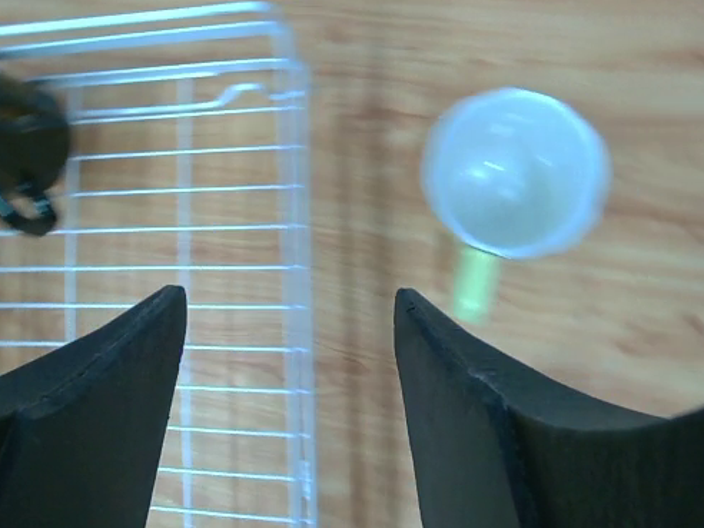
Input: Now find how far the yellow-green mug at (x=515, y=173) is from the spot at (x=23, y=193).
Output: 29.5cm.
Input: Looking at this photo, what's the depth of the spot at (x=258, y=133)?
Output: 40.7cm.
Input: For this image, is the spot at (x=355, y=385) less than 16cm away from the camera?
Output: No.
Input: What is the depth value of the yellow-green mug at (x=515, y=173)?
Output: 28.2cm.
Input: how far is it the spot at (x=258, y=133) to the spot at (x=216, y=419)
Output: 21.3cm.
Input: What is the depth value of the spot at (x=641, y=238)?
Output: 37.4cm.
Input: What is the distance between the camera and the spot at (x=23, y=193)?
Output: 33.6cm.
